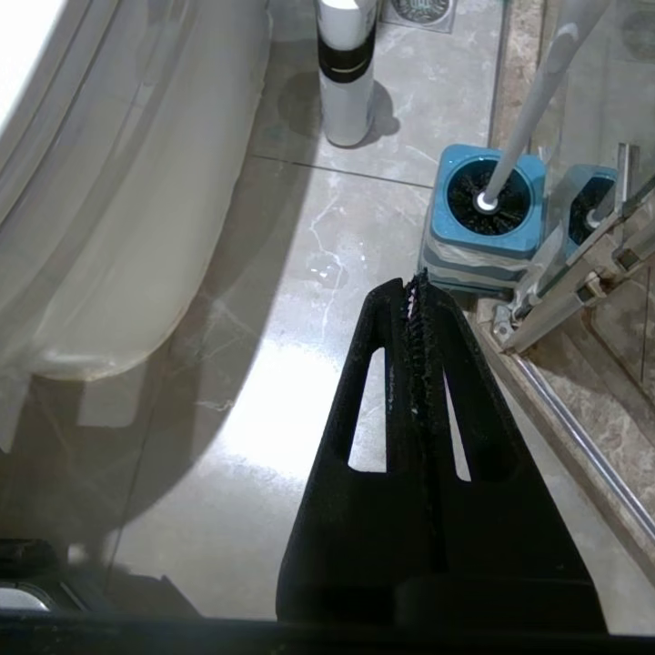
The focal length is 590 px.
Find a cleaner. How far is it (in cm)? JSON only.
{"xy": [349, 87], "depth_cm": 61.4}
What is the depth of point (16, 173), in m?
0.272
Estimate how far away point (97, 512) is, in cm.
63.3
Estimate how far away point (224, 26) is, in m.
0.562
